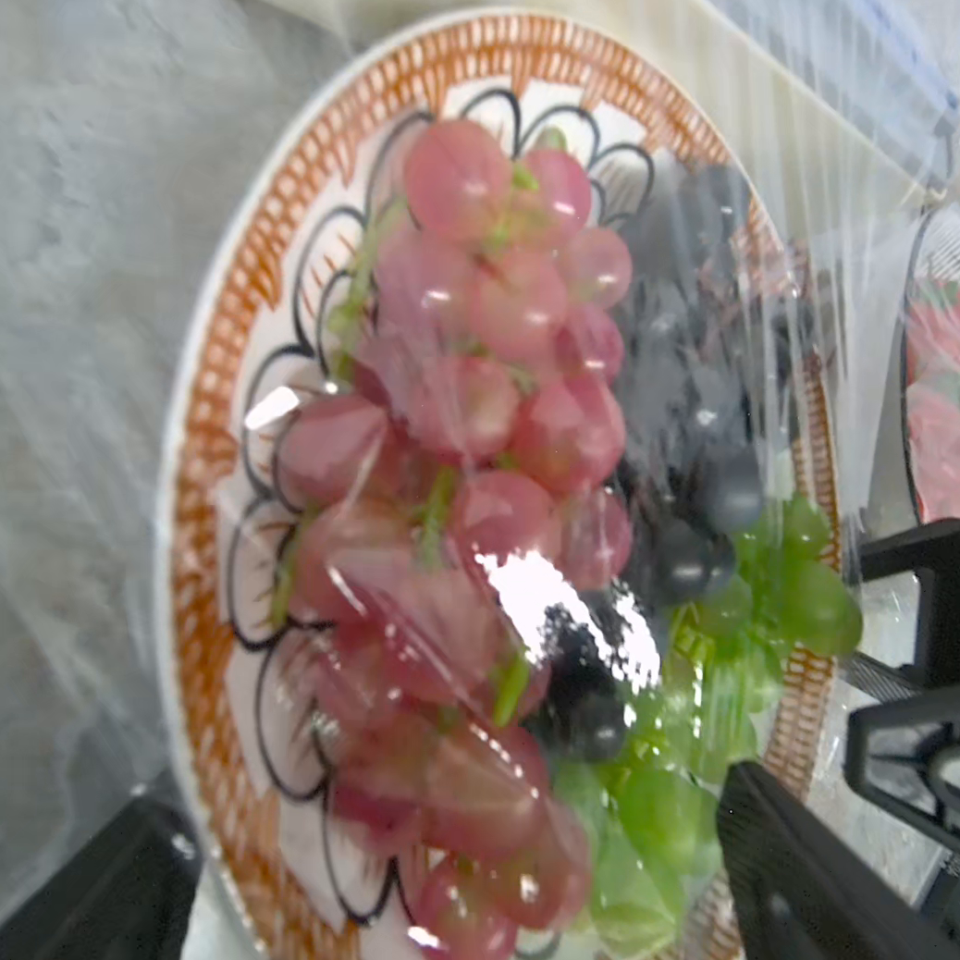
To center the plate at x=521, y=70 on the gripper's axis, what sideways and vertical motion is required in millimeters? 10 mm to the right / 92 mm up.
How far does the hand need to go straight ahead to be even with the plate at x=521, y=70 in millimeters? 75 mm.
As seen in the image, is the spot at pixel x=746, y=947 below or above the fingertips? Below.
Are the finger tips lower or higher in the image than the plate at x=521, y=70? Lower.
